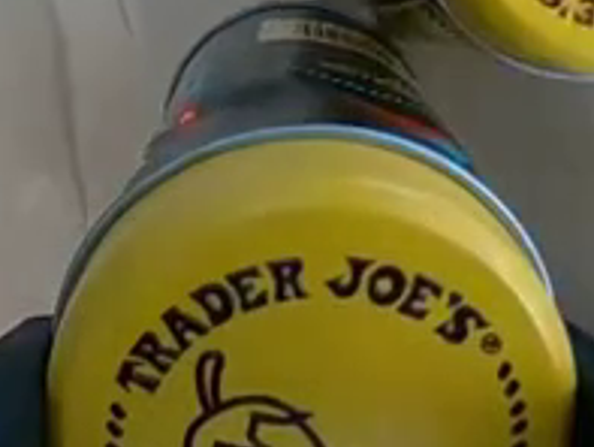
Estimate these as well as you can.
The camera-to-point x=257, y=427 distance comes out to 8.6cm.
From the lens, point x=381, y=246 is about 8.2cm away.
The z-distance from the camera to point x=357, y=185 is 8.1cm.
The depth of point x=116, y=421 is 8.4cm.
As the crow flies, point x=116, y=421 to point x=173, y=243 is 1.7cm.
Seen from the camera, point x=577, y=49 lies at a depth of 9.1cm.
